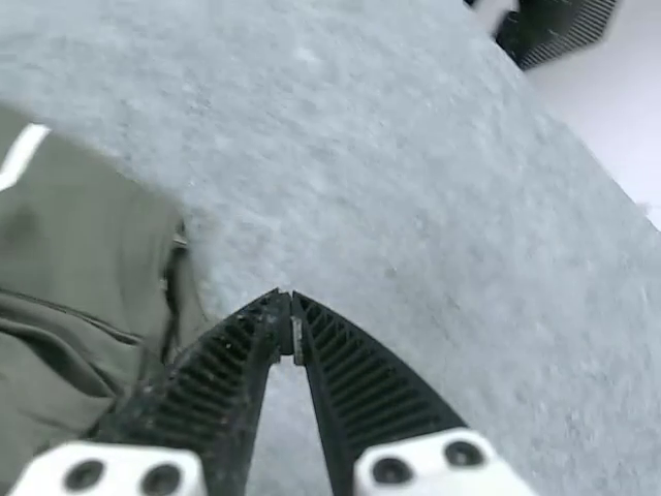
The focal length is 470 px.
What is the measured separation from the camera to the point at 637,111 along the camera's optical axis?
2.214 ft

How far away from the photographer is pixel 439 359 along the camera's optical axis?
0.299 meters

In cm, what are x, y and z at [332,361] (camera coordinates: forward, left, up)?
(10.5, -0.2, -2.7)

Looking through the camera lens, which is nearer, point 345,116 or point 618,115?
point 345,116

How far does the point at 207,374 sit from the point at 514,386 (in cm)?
27.9

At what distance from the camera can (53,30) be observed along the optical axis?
219 millimetres

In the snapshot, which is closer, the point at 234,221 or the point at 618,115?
the point at 234,221

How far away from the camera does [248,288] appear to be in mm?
252

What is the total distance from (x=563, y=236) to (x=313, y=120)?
0.667 feet

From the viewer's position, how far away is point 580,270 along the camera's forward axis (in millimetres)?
344

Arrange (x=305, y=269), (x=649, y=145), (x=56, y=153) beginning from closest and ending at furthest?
(x=56, y=153), (x=305, y=269), (x=649, y=145)

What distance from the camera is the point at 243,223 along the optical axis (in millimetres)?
252

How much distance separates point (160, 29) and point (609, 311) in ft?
1.166

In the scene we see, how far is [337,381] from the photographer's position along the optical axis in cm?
9.8

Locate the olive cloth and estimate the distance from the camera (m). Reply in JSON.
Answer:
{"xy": [62, 269], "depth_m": 0.218}

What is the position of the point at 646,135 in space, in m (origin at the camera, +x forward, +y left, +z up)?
(0.650, -0.445, 0.146)

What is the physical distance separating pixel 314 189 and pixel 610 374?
0.268 m

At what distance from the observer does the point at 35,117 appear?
215mm
